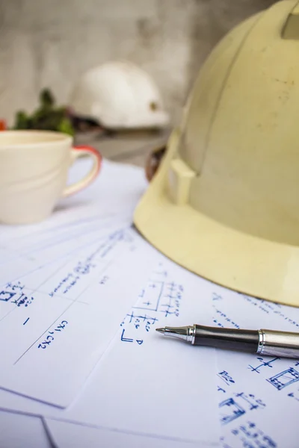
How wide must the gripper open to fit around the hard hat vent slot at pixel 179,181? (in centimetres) Approx. 2.0 cm.
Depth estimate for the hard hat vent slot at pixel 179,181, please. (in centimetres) Approx. 41.7 cm.
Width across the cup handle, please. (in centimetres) Approx. 2.8 cm.
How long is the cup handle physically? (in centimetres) Approx. 4.9 cm.
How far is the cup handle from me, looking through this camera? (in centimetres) Approx. 49.7 cm.
